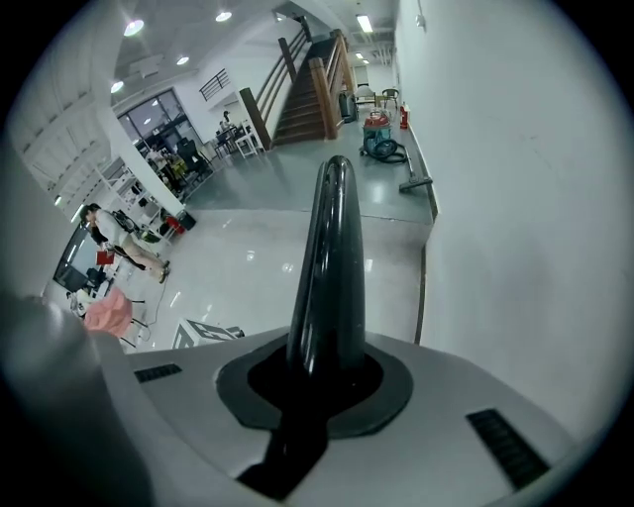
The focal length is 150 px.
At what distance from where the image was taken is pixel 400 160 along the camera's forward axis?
1.300m

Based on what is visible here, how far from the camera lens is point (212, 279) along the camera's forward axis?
139.6 centimetres

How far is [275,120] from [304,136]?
3.370 ft

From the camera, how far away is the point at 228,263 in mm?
1467

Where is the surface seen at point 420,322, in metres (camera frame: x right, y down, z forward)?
(0.598, 0.413, 0.748)

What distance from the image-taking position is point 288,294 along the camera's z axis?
3.642 feet

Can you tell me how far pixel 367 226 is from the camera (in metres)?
1.054

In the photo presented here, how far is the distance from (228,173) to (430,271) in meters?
3.460

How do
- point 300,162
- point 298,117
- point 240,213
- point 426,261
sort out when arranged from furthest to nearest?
point 298,117, point 300,162, point 240,213, point 426,261

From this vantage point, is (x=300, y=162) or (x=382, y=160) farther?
(x=300, y=162)

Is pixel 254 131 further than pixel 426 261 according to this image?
Yes

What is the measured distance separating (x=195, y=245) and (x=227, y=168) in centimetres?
198.2

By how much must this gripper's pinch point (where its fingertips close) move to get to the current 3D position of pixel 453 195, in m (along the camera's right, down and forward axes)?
(0.666, -0.338, 0.462)

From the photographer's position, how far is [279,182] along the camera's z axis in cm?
158.6

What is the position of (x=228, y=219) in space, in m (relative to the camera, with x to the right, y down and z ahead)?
(-1.204, -0.444, 1.763)

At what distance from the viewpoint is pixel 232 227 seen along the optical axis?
1.837 meters

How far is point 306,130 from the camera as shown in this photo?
2347 mm

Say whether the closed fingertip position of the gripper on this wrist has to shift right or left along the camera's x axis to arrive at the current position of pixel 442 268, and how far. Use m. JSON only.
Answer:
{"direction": "right", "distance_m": 0.623}

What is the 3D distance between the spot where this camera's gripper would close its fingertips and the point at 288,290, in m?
1.078

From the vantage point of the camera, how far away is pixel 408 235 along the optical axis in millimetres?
966

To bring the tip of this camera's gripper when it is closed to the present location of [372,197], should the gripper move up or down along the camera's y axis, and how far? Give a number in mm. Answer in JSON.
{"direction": "up", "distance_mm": 485}

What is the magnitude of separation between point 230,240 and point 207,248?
0.423 metres

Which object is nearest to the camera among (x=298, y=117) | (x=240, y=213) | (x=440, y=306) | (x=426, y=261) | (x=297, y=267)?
(x=440, y=306)

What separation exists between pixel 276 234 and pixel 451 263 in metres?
1.444

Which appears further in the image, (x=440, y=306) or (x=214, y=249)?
(x=214, y=249)

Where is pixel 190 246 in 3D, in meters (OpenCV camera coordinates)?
(-2.032, -0.111, 1.921)

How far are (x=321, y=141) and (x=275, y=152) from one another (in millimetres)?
884
